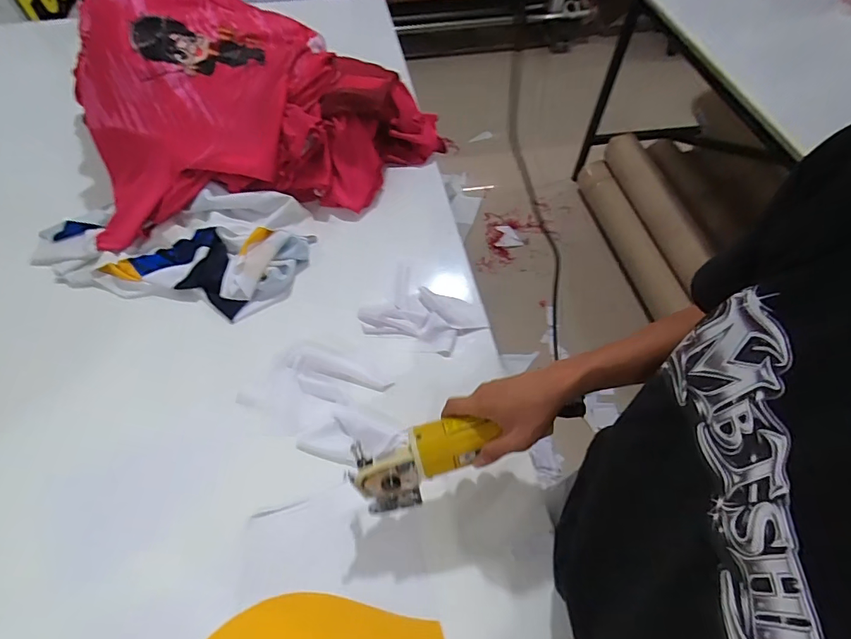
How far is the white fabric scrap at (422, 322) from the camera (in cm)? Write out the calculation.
Edges: (358, 315), (487, 328)
Real span ≈ 21.8 cm
Apparent span = sqrt((487 - 358)^2 + (328 - 315)^2) = 130 px
Focal length ≈ 440 px
Depth = focal length * real span / apparent span = 440 * 21.8 / 130 = 73.8 cm
